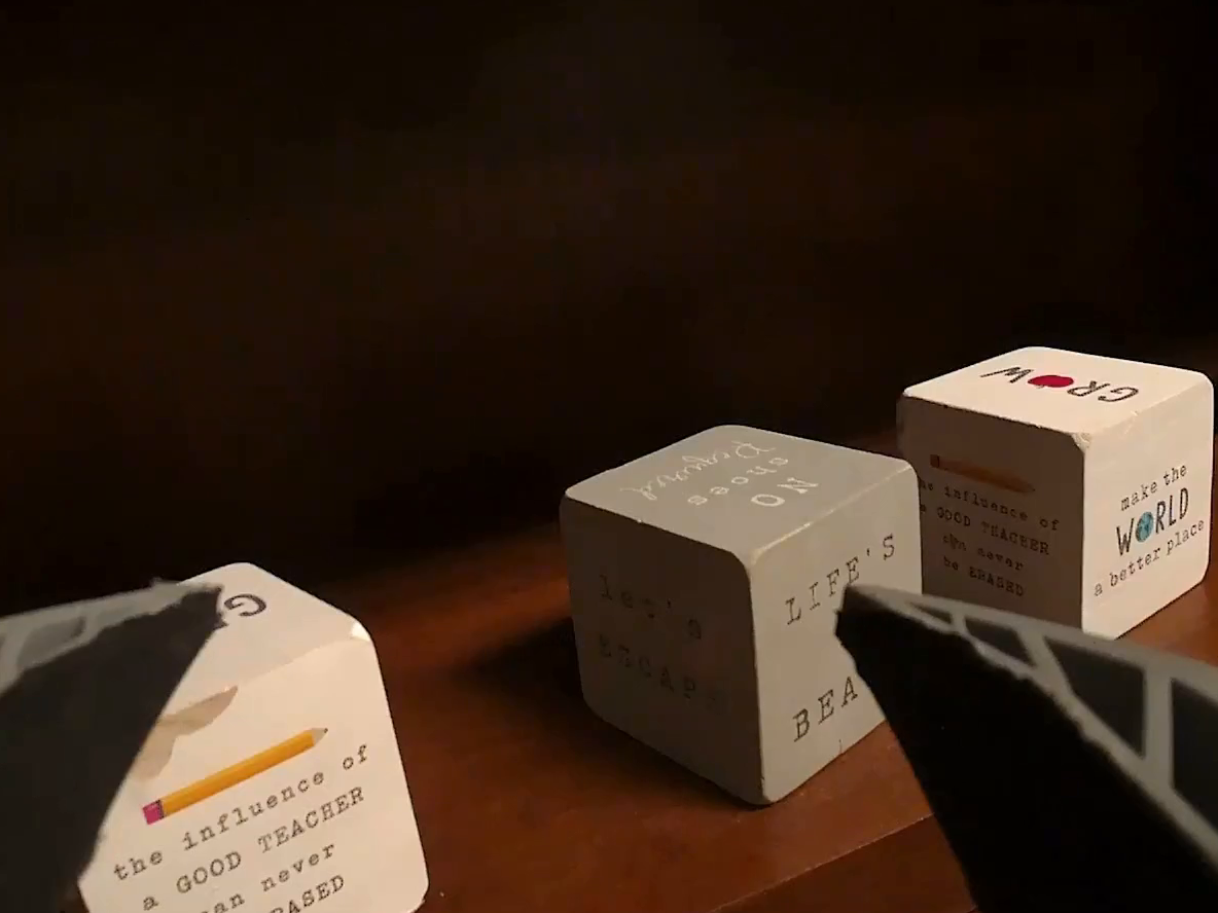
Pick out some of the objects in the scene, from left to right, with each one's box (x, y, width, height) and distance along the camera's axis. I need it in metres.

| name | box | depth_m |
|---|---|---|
| white cube block | [562, 427, 358, 376] | 0.254 |
| white cube block | [899, 348, 315, 288] | 0.291 |

